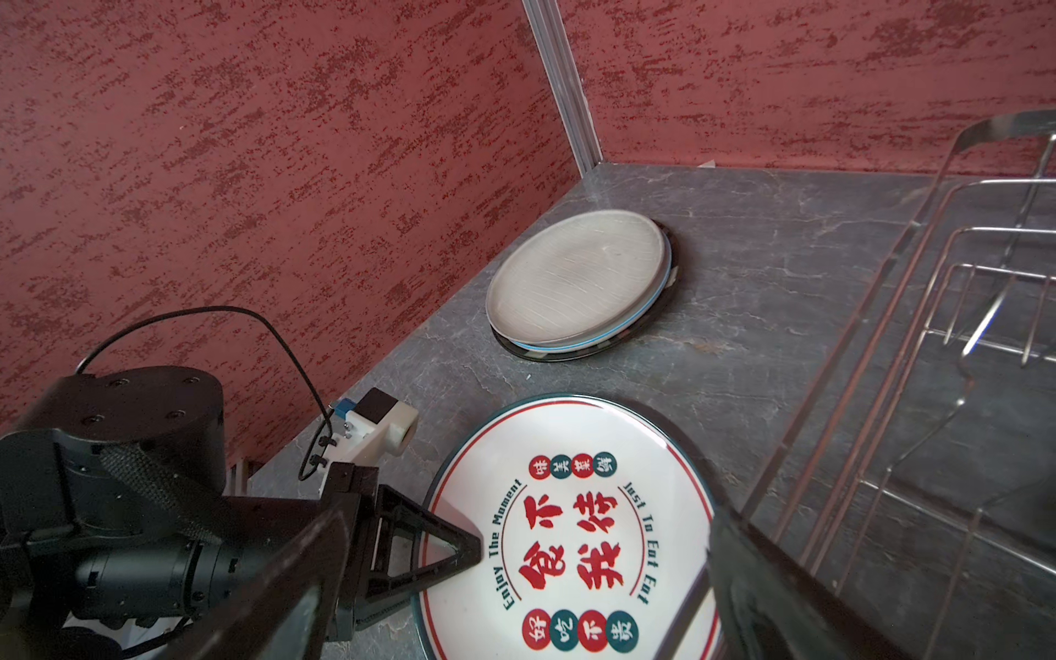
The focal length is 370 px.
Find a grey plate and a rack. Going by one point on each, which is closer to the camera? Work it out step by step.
Grey plate: pixel (576, 280), depth ≈ 42.1 cm
Rack: pixel (914, 343), depth ≈ 25.5 cm
Compare the depths: 25.5 < 42.1
Closer to the camera: rack
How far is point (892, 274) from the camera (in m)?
0.29
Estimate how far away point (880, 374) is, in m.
0.25
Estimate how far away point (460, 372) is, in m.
0.45
